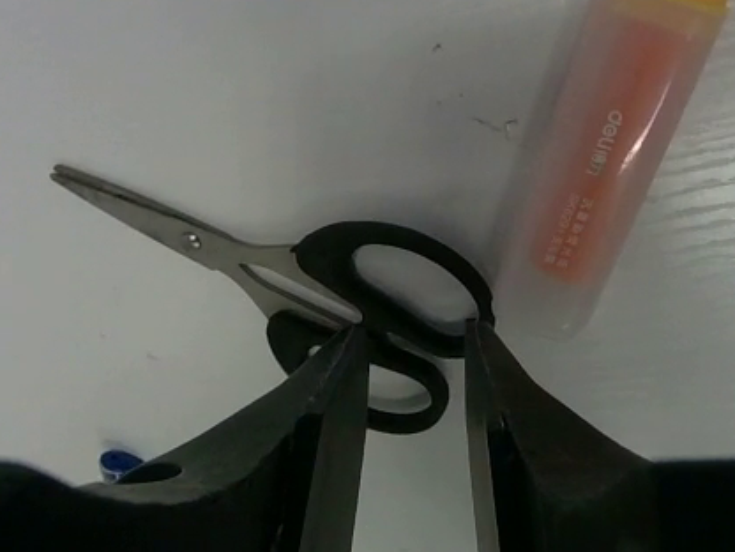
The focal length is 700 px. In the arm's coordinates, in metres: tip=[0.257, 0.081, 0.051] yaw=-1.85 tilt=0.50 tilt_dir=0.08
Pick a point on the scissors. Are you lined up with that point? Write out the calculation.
Scissors: pixel (317, 264)
Spot straight below the gripper: (439, 282)
Error right in the image ~ -0.030 m
Error up in the image ~ 0.005 m
Image right, in the arm's axes = (cos(yaw), sin(yaw)) = (cos(-1.85), sin(-1.85)) = (-0.276, -0.961)
Image up, in the arm's axes = (-sin(yaw), cos(yaw)) = (0.961, -0.276)
Move = error right * image right + error up * image up = -0.030 * (-0.276, -0.961) + 0.005 * (0.961, -0.276) = (0.013, 0.027) m
New position = tip + move = (0.257, 0.081) + (0.013, 0.027) = (0.270, 0.108) m
Length of the move = sqrt(0.013**2 + 0.027**2) = 0.030 m
Lined up (within 0.02 m)? 0.030 >= 0.02, so no
